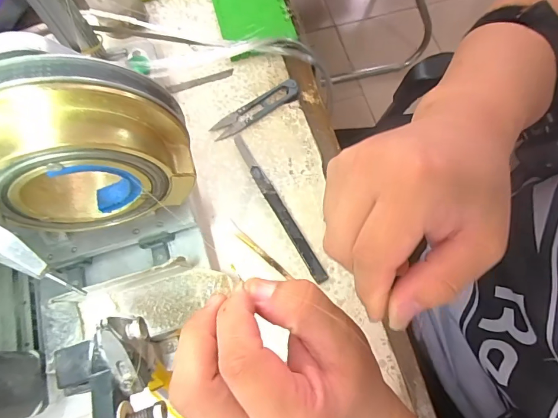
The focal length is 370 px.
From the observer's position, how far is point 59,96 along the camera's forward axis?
0.167 metres

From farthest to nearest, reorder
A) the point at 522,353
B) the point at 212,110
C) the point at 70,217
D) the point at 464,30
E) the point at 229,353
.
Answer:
1. the point at 464,30
2. the point at 212,110
3. the point at 522,353
4. the point at 70,217
5. the point at 229,353

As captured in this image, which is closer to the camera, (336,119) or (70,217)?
(70,217)

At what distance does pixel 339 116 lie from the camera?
1.187 meters

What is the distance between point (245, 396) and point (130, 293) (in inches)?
7.33

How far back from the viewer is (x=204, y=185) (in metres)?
0.367

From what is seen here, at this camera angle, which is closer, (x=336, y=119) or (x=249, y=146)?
(x=249, y=146)

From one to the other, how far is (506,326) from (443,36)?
52.32 inches

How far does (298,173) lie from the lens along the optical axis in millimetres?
368

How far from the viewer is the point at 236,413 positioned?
0.525 ft

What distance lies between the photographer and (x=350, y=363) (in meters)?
0.190

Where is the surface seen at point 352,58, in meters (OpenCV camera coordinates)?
(0.244, -0.503, 1.250)

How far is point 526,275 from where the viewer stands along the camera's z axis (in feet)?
0.887

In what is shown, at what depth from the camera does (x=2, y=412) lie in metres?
0.218

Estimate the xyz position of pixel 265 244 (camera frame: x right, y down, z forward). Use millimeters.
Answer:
(-12, 32, 343)

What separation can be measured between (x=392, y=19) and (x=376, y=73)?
26.5cm

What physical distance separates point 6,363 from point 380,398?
8.92 inches

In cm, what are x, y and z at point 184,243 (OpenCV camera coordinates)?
(-8.3, 3.0, 32.6)

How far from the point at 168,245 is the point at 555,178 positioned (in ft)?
1.033

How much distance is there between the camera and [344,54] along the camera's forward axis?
4.068 feet

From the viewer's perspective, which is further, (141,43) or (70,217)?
(141,43)

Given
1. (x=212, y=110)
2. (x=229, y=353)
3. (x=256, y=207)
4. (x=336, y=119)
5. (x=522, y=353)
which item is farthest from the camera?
(x=336, y=119)

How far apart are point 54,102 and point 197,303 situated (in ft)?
0.613
